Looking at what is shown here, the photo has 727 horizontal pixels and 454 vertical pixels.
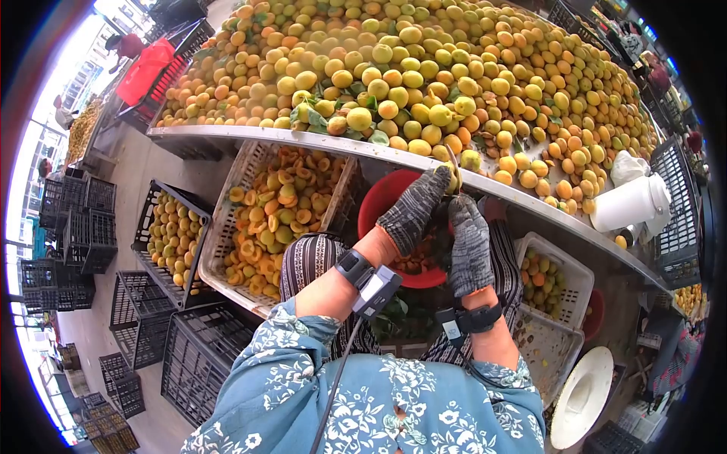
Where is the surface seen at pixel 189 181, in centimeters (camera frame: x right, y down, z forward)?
(-84.9, -29.4, 89.0)

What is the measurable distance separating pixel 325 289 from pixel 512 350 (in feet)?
0.94

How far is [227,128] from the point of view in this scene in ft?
1.35

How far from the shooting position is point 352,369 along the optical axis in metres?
0.27

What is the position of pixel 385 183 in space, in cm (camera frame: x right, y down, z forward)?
(5.7, -14.0, 55.5)

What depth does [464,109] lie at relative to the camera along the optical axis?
0.37 meters

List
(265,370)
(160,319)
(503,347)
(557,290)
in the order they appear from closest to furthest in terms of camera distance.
(265,370), (503,347), (557,290), (160,319)

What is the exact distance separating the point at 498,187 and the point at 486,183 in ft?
0.08

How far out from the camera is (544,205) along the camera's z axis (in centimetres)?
33.8

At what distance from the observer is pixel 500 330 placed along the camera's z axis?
265 millimetres

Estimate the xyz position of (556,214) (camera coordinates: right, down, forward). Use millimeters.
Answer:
(377, -51, 334)

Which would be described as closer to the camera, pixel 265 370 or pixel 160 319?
pixel 265 370

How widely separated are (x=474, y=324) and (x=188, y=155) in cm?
130.3

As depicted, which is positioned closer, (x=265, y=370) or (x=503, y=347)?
(x=265, y=370)

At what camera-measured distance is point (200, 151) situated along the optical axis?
32.31 inches

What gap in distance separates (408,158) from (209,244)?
1.966ft

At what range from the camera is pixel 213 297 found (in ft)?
2.78

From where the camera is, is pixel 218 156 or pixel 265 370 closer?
pixel 265 370

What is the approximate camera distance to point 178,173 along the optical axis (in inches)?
35.58

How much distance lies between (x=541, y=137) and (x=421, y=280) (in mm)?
494

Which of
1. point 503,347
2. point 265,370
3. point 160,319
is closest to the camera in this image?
point 265,370

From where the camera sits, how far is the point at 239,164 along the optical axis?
0.61 metres

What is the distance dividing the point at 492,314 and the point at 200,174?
1200mm
